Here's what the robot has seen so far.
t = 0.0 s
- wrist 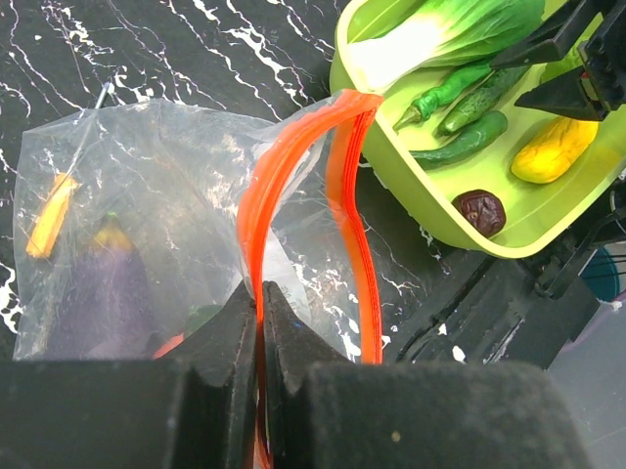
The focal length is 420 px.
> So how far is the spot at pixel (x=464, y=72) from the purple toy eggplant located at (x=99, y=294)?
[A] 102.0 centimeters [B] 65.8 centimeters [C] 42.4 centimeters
[C]
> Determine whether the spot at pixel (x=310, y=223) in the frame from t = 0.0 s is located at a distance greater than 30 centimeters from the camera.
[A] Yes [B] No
[A]
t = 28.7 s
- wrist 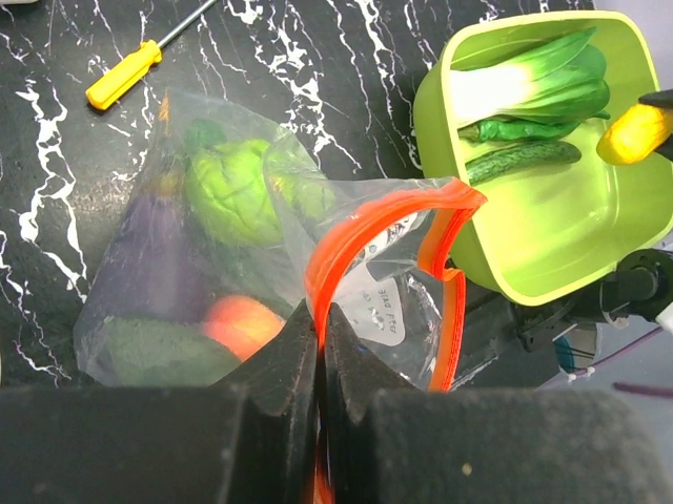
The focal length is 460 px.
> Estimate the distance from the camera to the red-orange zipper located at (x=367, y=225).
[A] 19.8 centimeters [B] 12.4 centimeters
[B]
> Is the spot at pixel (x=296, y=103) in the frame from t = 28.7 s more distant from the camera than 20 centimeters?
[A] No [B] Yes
[B]
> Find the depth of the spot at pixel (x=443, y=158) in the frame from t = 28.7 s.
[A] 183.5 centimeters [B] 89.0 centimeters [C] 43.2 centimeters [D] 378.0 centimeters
[C]
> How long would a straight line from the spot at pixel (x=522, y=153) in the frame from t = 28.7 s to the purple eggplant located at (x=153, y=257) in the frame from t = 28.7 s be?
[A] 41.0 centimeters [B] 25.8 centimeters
[A]
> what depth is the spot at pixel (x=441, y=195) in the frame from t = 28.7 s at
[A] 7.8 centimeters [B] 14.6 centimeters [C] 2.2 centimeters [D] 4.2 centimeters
[B]
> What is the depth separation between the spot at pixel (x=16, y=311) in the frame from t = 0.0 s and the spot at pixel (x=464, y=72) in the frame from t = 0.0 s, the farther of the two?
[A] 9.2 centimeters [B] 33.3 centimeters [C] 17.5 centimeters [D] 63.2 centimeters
[C]
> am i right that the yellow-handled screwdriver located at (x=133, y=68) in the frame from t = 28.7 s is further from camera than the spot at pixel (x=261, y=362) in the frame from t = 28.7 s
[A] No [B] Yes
[B]
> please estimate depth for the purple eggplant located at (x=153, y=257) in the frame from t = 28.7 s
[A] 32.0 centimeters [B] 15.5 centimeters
[A]
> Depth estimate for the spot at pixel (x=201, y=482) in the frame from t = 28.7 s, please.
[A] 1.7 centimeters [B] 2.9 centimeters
[B]
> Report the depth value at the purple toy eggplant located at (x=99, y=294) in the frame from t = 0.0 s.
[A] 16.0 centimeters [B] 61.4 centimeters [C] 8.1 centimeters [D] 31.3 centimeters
[D]
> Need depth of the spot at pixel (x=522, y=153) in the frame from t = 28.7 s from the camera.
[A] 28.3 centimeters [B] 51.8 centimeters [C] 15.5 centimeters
[B]
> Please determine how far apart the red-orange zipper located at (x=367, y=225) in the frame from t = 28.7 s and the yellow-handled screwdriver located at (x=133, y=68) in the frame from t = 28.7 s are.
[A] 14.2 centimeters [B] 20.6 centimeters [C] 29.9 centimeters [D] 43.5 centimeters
[C]
